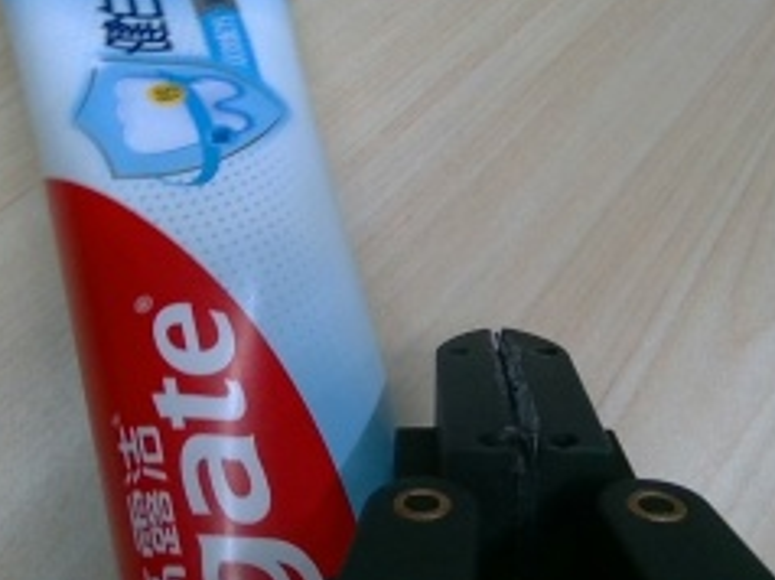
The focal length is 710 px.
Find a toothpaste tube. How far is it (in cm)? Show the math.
Pixel: (229, 356)
Endpoints: (69, 295), (344, 238)
Size in the image = sqrt((344 - 69)^2 + (295 - 238)^2) = 281 px
True size ≈ 4.2 cm
Distance from the camera = focal length * true size / size in the image = 710 * 4.2 / 281 = 10.6 cm
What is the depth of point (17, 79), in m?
0.134
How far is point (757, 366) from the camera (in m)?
0.141
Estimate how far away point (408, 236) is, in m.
0.137
